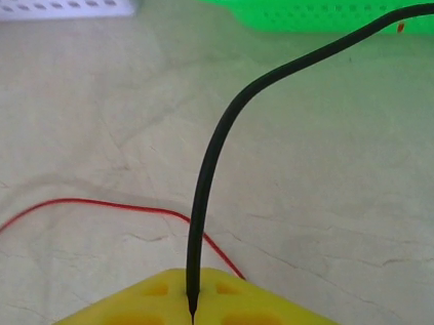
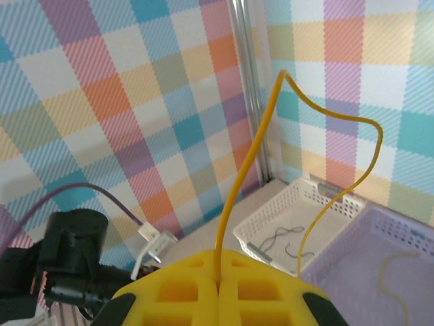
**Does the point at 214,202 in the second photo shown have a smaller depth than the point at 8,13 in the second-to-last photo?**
No.

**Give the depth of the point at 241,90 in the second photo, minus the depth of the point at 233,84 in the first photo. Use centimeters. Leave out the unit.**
56.4

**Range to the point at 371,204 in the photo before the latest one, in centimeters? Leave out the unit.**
24.6

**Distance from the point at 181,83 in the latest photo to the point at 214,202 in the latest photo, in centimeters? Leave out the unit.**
42.2

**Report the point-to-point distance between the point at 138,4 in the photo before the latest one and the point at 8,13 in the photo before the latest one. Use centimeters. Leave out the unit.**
10.9

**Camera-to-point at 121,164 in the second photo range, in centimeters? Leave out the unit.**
70.2

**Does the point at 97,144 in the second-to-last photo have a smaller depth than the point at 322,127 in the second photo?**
Yes.

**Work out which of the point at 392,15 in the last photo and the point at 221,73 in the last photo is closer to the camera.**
point at 392,15 in the last photo

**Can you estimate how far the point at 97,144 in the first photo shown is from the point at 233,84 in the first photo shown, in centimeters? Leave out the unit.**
10.5

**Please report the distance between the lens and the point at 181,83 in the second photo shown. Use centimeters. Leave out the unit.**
72.2

